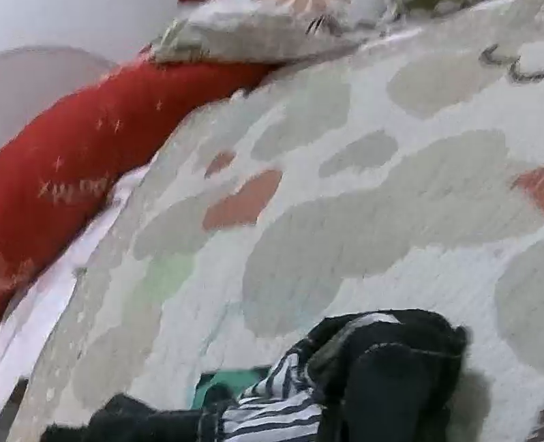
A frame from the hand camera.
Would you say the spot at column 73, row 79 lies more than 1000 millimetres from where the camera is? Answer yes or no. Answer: yes
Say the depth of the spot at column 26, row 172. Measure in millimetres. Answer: ~707 millimetres
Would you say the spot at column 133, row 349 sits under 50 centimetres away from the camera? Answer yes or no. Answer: yes
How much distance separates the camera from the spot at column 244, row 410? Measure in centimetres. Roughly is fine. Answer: ~13 centimetres
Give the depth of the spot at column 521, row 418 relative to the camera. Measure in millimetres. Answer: ~123 millimetres
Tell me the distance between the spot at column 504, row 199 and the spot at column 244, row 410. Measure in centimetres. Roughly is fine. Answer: ~18 centimetres
